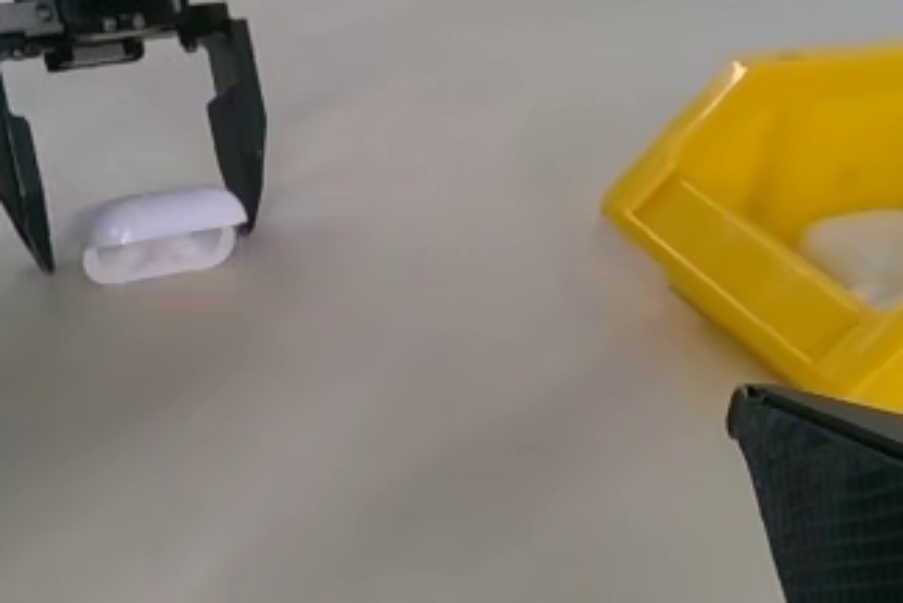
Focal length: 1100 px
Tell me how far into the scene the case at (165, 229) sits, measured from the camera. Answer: 38.9 centimetres
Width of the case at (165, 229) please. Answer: 3.0 centimetres
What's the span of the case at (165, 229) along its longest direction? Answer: 5.9 centimetres
